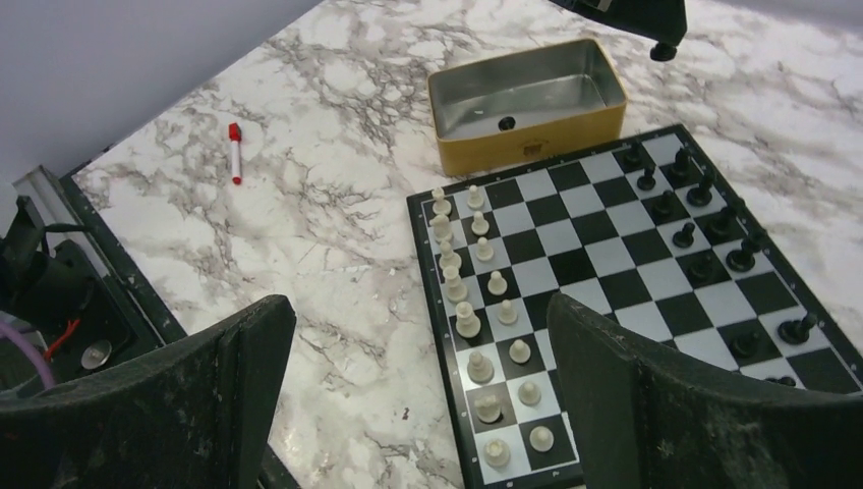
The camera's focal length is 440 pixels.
1. Forward distance along the tool axis, fingertips to the black pawn at pixel (792, 330)? I need it in inches.
2.7 inches
2. What forward advance puts the fingertips level with the board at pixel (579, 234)? I need it in inches.
6.9 inches
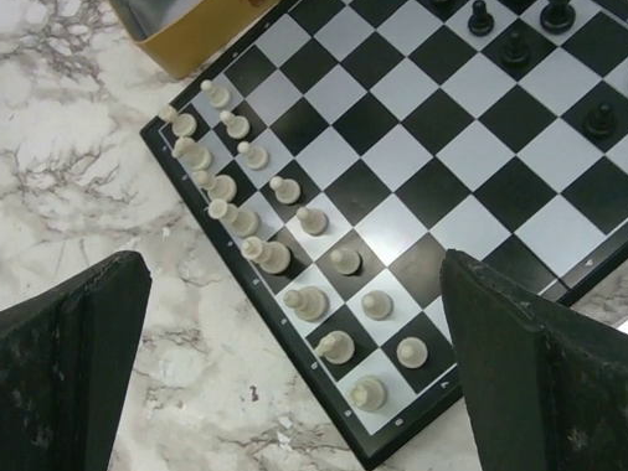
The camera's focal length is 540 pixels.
3. Forward distance along the tool axis, fingertips to the board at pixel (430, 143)? I need it in inches.
5.9 inches
4. What forward advance puts the fingertips level with the black pawn at pixel (557, 13)? I need it in inches.
7.7 inches
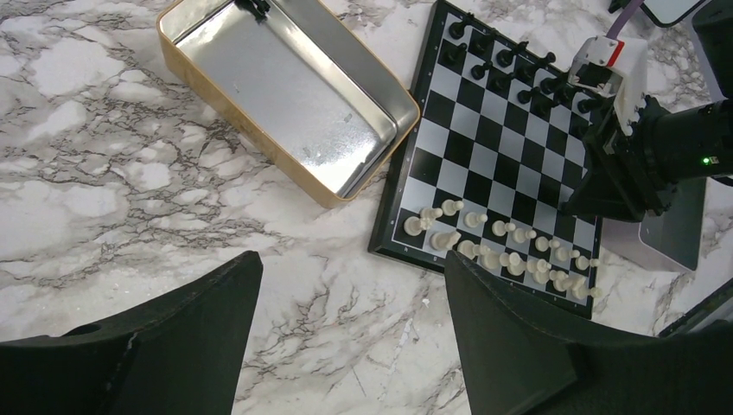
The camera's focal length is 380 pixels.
5. Forward distance along the tool axis, fingertips to the chessboard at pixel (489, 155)? I need it in inches.
8.6 inches
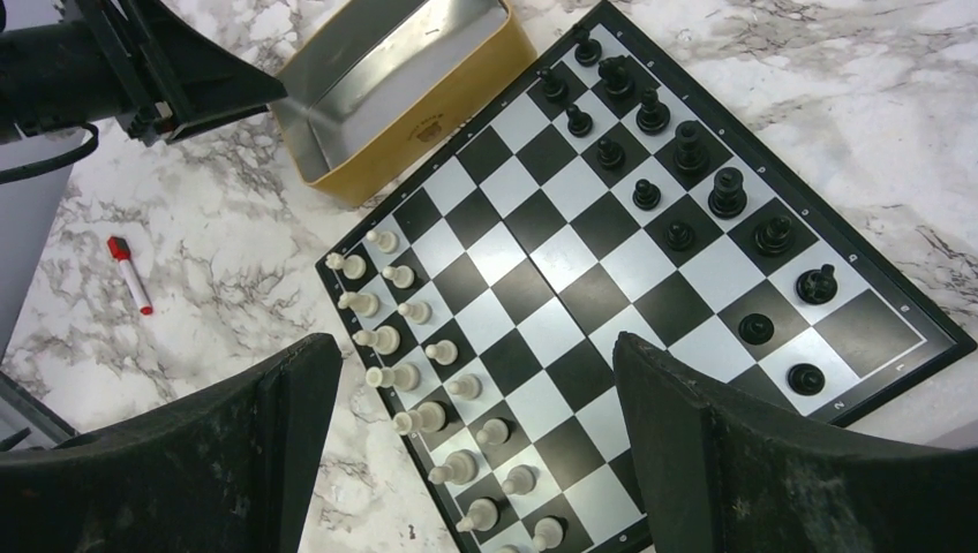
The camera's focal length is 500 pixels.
6. Forward distance along the tool axis, fingertips to the chessboard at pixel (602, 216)? I need it in inches.
5.6 inches
